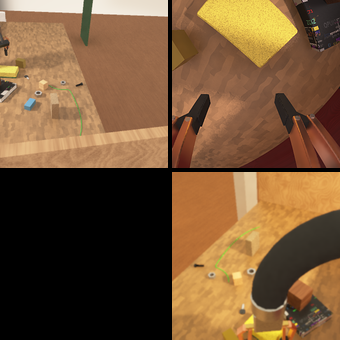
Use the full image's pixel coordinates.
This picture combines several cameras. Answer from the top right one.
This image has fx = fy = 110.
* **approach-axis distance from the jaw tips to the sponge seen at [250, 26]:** 2.9 centimeters
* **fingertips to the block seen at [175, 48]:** 10.1 centimeters
